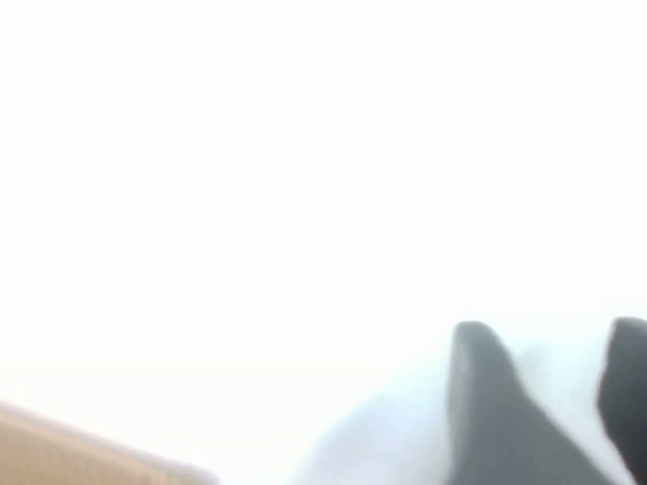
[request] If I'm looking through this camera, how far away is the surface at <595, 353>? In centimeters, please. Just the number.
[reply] 10.1
